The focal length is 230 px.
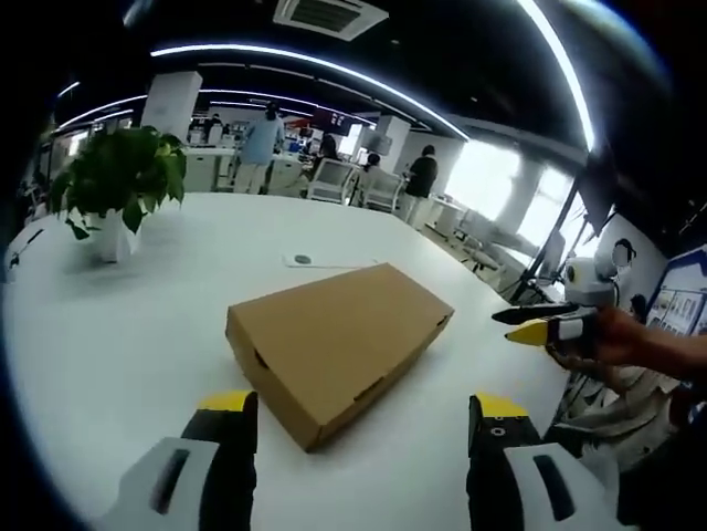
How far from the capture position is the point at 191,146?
3.088 m

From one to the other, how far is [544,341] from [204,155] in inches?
125.72

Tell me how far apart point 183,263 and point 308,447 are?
0.416 meters

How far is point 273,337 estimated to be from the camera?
20.4 centimetres

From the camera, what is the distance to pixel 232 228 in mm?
553

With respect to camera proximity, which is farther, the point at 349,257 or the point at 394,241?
the point at 394,241

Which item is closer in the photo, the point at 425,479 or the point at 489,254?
the point at 425,479

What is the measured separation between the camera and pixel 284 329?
218 mm

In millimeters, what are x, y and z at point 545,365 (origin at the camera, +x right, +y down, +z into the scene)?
(501, 214, 473)

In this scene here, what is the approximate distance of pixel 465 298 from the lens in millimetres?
647

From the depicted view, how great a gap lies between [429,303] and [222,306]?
0.332 m

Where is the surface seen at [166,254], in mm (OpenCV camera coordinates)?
(-430, -72, 366)

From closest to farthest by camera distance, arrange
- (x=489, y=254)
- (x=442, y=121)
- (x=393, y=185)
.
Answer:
(x=489, y=254) < (x=393, y=185) < (x=442, y=121)

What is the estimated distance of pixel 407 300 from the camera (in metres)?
0.341

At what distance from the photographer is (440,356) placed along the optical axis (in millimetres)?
395

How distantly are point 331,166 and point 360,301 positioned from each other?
2.364 metres

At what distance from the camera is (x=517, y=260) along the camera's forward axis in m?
1.756

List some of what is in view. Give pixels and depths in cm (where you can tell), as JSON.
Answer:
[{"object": "white bench", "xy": [111, 332]}, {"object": "closed cardboard shoe box", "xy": [337, 349], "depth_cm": 22.1}]
